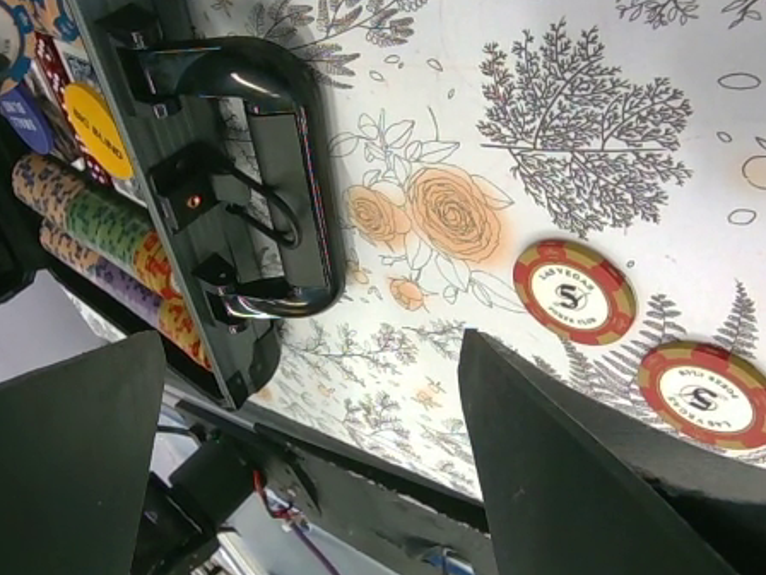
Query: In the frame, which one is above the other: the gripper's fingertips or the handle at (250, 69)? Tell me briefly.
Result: The handle at (250, 69) appears above the gripper's fingertips in the frame.
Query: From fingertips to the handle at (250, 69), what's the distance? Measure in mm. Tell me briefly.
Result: Roughly 114 millimetres.
